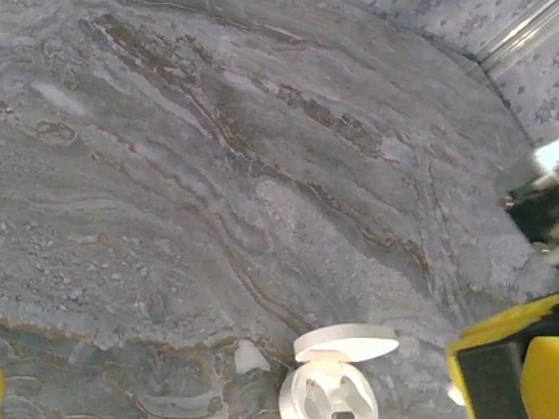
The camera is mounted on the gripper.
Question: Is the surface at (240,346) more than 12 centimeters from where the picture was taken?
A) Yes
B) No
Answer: A

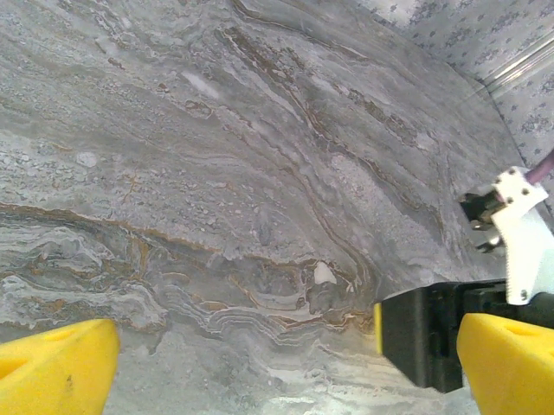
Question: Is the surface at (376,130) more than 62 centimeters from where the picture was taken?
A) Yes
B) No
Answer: B

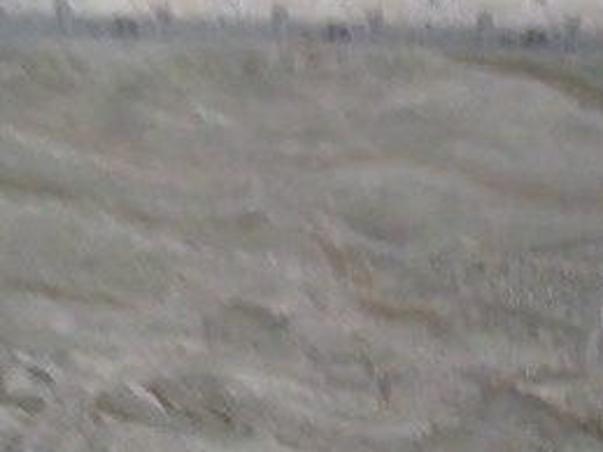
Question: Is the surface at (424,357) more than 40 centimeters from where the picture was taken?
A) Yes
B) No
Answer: B

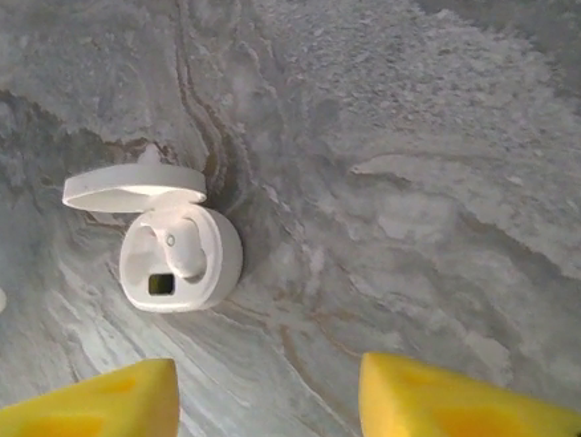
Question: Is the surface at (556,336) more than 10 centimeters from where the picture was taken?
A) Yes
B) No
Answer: A

